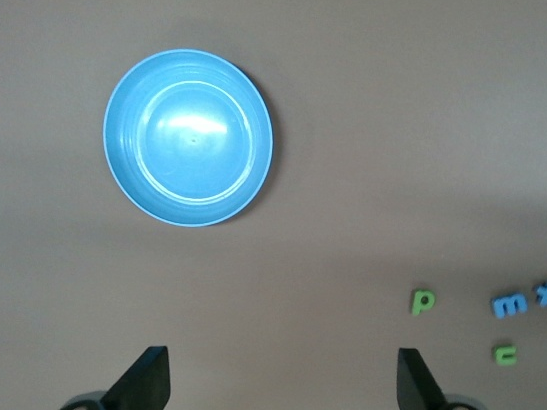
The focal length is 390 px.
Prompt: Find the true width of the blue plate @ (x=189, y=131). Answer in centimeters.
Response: roughly 19.6 cm

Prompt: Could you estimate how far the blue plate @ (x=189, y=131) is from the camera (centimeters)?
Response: 45.6 cm.

